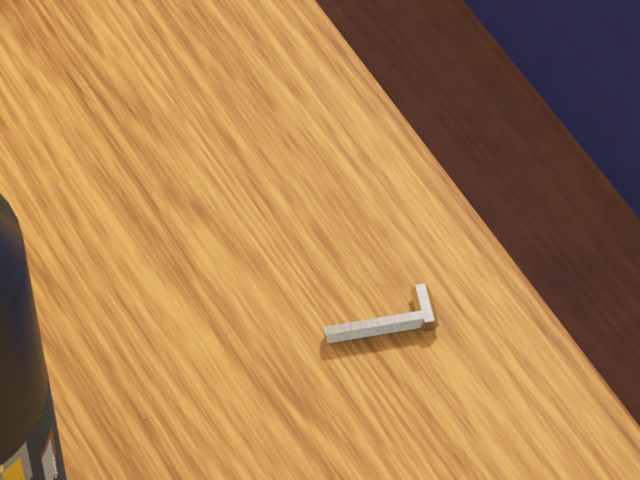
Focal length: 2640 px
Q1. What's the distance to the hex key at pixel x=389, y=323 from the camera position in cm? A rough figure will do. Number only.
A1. 113

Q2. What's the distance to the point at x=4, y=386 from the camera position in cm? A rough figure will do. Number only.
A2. 89

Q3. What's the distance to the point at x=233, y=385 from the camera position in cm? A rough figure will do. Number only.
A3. 112

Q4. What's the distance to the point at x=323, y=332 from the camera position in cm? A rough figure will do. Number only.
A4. 114

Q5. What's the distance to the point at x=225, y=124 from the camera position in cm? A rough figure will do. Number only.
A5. 121

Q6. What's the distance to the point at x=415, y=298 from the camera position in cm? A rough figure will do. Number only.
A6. 114

